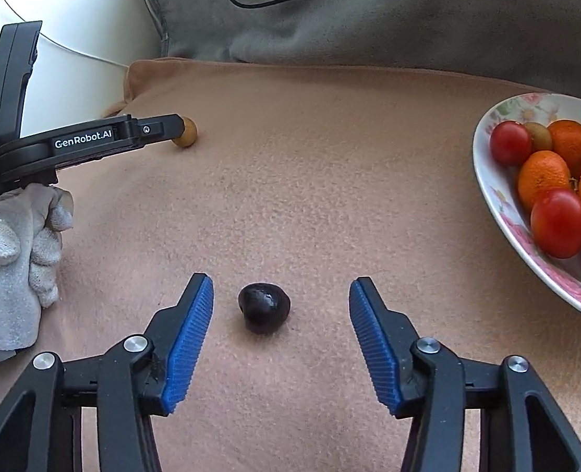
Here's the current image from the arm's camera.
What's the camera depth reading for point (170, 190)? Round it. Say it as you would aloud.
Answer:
Twenty-four centimetres.
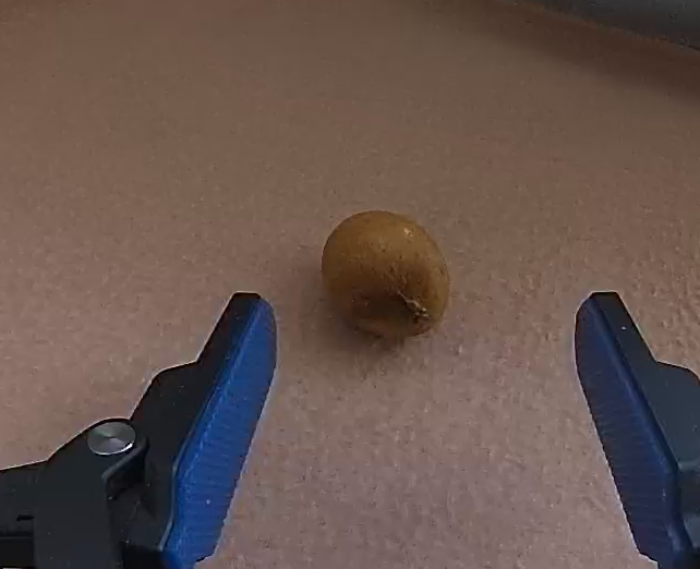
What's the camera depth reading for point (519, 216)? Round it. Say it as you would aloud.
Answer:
Eighteen centimetres.
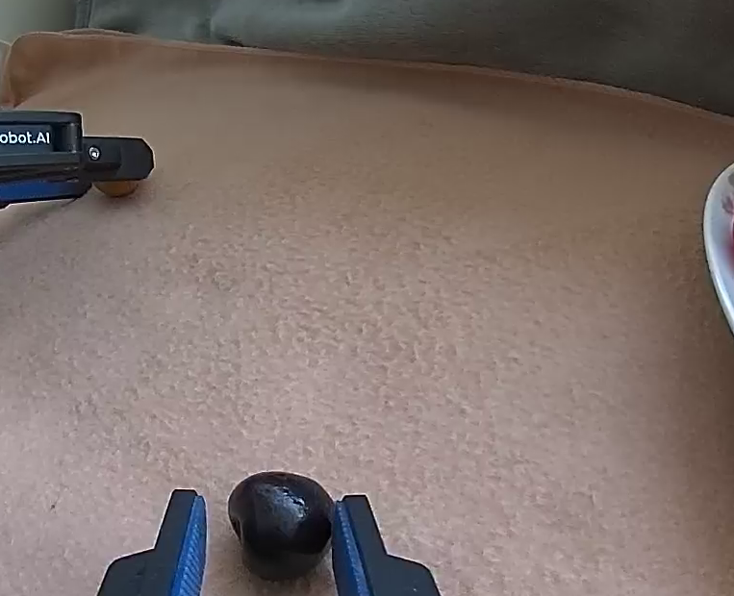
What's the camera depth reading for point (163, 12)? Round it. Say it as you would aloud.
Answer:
Thirty-six centimetres.
